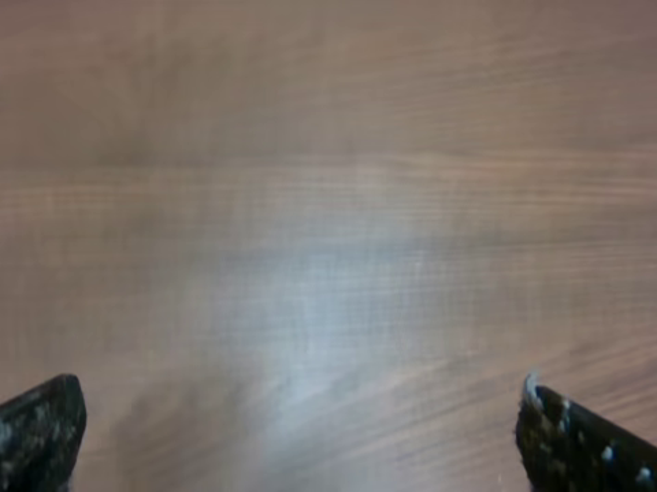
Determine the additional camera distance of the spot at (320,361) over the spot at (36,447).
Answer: 228 millimeters
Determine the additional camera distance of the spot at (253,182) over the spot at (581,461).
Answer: 259 millimeters
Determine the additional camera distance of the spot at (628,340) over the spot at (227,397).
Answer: 59 millimeters
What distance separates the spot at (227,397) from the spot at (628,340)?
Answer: 302 millimeters
